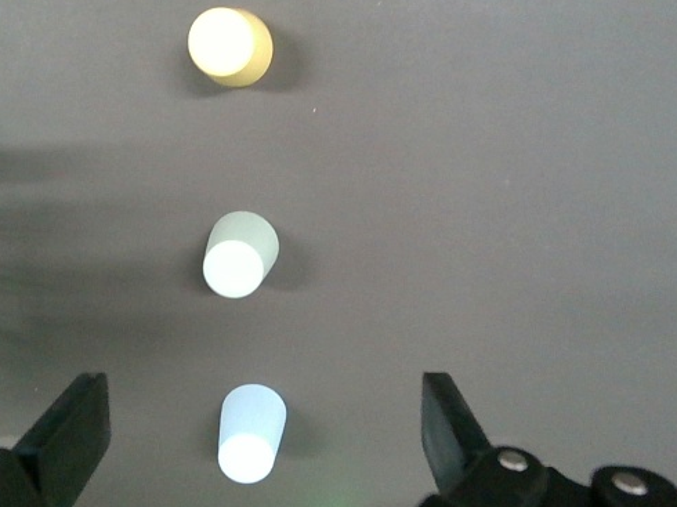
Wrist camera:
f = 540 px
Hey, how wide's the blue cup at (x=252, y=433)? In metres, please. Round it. 0.07 metres
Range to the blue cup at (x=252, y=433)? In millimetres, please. 538 millimetres
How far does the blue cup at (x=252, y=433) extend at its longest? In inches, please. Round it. 4 inches
